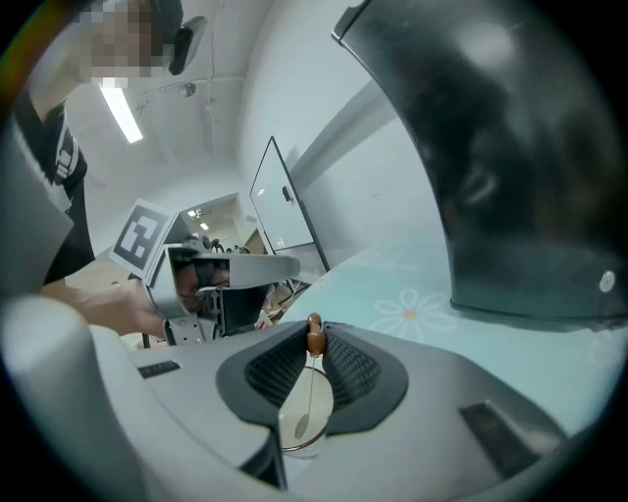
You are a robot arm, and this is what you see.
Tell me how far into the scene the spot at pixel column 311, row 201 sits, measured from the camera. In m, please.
1.368m.
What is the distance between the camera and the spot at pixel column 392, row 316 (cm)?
24.5cm.
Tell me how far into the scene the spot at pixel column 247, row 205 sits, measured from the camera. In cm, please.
251.3cm.
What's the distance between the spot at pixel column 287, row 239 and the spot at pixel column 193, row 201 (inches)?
81.5in.
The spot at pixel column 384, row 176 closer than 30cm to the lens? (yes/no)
No.
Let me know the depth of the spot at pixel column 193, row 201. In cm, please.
207.4cm.
